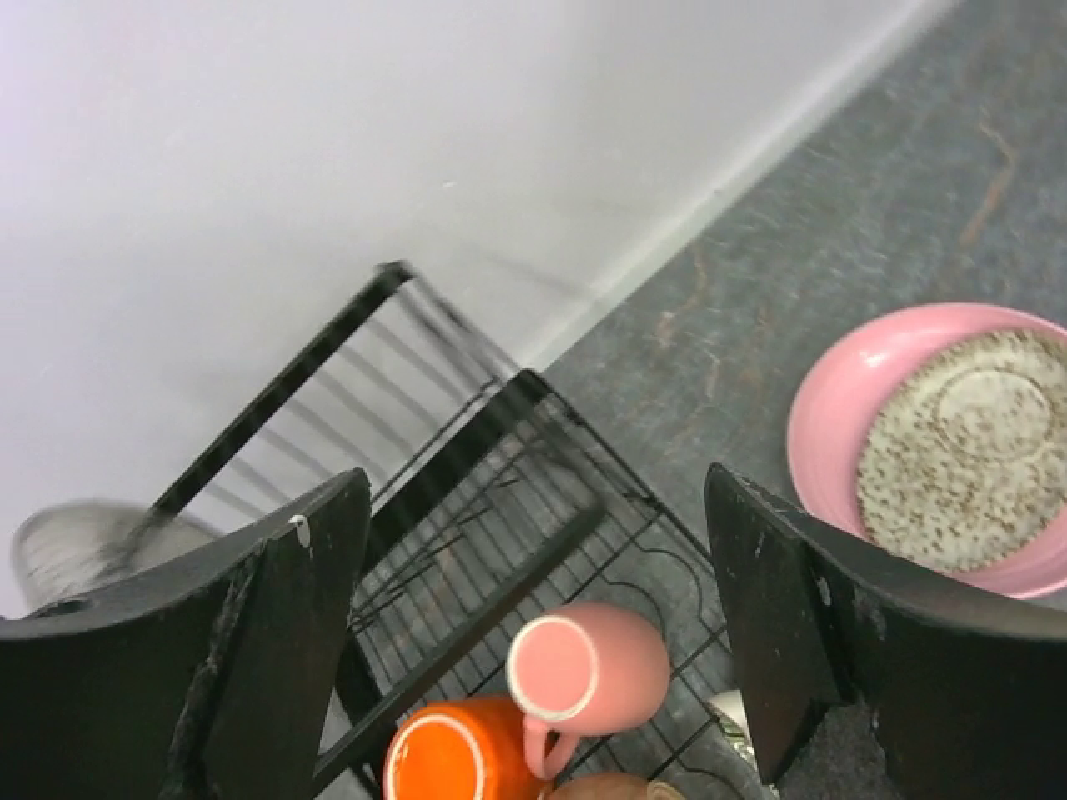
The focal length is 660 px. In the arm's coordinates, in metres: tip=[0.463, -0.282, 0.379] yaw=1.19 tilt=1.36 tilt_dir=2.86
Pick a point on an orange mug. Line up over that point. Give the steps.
Orange mug: pixel (457, 759)
Spot straight below the gripper: (781, 639)
Gap right in the image ≈ -0.188 m
Gap up in the image ≈ -0.069 m
Image right, in the arm's axes = (cos(yaw), sin(yaw)) = (cos(1.19), sin(1.19)) = (0.372, 0.928)
Image up, in the arm's axes = (-sin(yaw), cos(yaw)) = (-0.928, 0.372)
Move = gap right × image right + gap up × image up = -0.188 × (0.372, 0.928) + (-0.069) × (-0.928, 0.372) = (-0.006, -0.200) m
New position = tip + move = (0.463, -0.282) + (-0.006, -0.200) = (0.457, -0.482) m
Length of the move = √((-0.006)² + (-0.200)²) = 0.200 m
Already lined up (within 0.02 m)? 0.200 ≥ 0.02, so no
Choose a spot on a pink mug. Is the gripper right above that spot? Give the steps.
Pink mug: pixel (589, 669)
Spot straight below the gripper: (781, 639)
Gap right in the image ≈ -0.088 m
Gap up in the image ≈ -0.021 m
Image right, in the arm's axes = (cos(yaw), sin(yaw)) = (cos(1.19), sin(1.19)) = (0.372, 0.928)
Image up, in the arm's axes = (-sin(yaw), cos(yaw)) = (-0.928, 0.372)
Move = gap right × image right + gap up × image up = -0.088 × (0.372, 0.928) + (-0.021) × (-0.928, 0.372) = (-0.013, -0.089) m
New position = tip + move = (0.463, -0.282) + (-0.013, -0.089) = (0.450, -0.371) m
Length of the move = √((-0.013)² + (-0.089)²) = 0.090 m
Lined up (within 0.02 m)? 0.090 ≥ 0.02, so no
